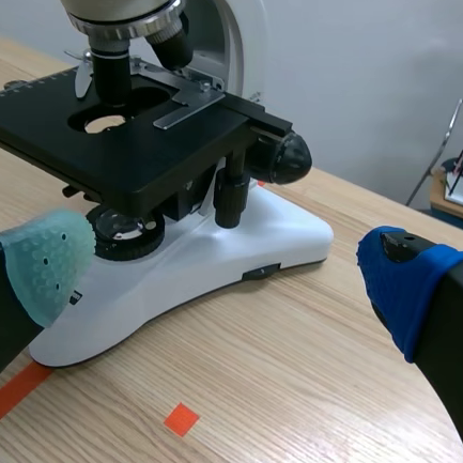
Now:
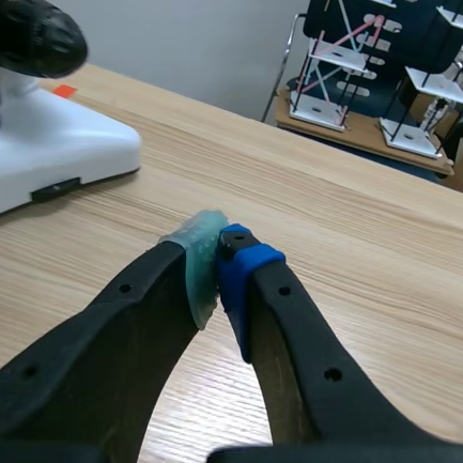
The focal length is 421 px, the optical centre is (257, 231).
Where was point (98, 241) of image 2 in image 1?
[291, 322]
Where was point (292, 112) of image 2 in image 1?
[448, 195]
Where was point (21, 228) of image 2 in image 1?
[230, 301]
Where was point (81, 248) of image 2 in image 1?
[277, 327]
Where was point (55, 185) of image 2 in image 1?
[261, 268]
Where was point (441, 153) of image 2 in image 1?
out of view
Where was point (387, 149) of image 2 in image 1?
out of view
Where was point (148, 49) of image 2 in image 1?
[310, 125]
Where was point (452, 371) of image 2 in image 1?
out of view
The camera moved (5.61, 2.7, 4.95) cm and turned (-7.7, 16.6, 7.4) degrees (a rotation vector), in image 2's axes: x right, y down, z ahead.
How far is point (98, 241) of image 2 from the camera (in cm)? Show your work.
Match in image 1: (291, 322)
Lens distortion: small
With the camera's turn undone = (291, 322) rotated by (7.7, -16.6, -7.4) degrees = (176, 268)
Parallax in x = 176 - 98 = 78 px
Pixels from centre = 176 - 257 = -81 px
Depth = (focal length × move right - pixels from centre × move ahead) / parallax = (421 × 5.61 - (-81) × 4.95) / 78 = (2361.81 - (-400.95)) / 78 = 2762.76 / 78 = 35.4 cm
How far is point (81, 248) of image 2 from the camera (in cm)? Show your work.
Match in image 1: (277, 327)
Lens distortion: small
With the camera's turn undone = (277, 327) rotated by (7.7, -16.6, -7.4) degrees = (163, 275)
Parallax in x = 163 - 81 = 82 px
Pixels from centre = 163 - 257 = -94 px
Depth = (focal length × move right - pixels from centre × move ahead) / parallax = (421 × 5.61 - (-94) × 4.95) / 82 = (2361.81 - (-465.3)) / 82 = 2827.11 / 82 = 34.5 cm
